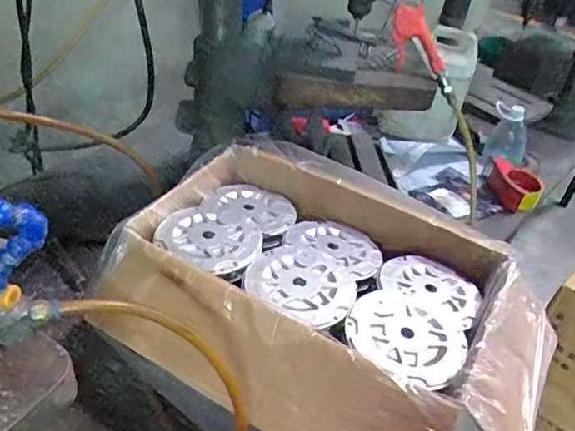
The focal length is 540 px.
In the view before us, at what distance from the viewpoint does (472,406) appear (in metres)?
0.520

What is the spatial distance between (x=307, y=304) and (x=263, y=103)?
0.447 meters

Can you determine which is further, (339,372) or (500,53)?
(500,53)

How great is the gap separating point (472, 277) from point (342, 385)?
0.276 meters

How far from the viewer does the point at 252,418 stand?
22.71 inches

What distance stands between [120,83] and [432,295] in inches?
36.01

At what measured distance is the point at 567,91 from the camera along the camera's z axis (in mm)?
1708

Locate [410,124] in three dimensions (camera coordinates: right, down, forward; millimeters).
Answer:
(277, -206, 1208)

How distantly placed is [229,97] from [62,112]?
570mm

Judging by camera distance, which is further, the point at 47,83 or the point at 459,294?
the point at 47,83

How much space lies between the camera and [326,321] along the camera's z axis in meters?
0.621

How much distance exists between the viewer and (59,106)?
4.210 feet

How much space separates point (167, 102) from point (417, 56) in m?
0.624

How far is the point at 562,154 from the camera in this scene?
5.283ft

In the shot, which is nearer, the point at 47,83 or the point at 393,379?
the point at 393,379

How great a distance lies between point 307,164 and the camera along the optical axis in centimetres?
83.8

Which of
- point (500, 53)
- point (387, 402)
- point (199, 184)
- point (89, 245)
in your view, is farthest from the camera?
point (500, 53)

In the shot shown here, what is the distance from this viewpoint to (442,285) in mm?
699

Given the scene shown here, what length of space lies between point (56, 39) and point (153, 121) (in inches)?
10.70

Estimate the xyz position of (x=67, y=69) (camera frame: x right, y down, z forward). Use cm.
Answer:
(-50.3, -33.4, 122.3)

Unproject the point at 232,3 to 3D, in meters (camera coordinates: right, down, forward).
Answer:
(-0.090, -0.351, 0.886)

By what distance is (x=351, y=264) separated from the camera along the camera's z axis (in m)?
0.719

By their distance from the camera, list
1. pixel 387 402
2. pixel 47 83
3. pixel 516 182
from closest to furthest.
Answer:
pixel 387 402, pixel 516 182, pixel 47 83
